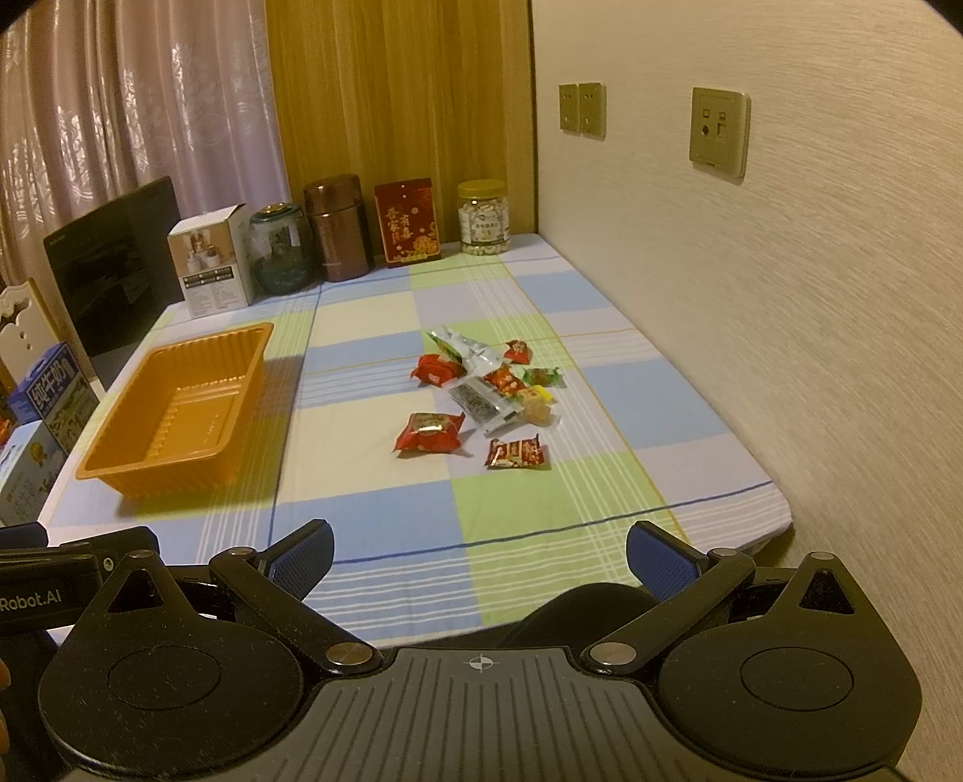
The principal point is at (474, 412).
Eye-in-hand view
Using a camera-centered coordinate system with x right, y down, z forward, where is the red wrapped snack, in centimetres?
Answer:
(-4.5, 1.5, 42.6)
